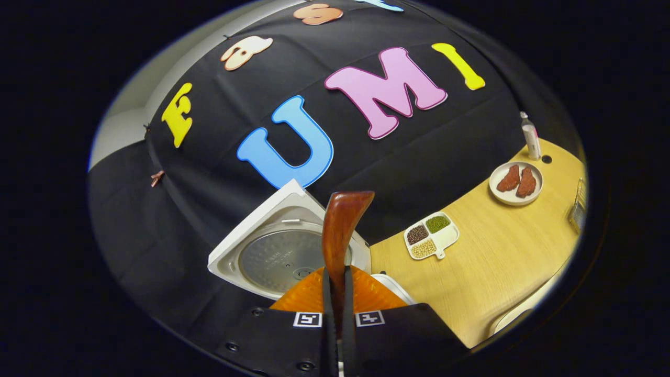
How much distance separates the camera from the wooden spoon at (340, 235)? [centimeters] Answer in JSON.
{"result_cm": 10.8}
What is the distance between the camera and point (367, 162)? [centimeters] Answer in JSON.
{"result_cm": 55.2}
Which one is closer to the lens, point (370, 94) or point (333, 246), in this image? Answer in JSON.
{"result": "point (333, 246)"}
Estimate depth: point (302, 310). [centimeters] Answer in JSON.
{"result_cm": 7.1}
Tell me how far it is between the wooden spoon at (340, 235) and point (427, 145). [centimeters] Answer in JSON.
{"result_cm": 54.1}
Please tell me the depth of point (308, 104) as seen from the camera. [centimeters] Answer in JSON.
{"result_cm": 49.2}
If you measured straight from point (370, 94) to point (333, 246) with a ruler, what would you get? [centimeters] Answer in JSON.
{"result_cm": 53.7}
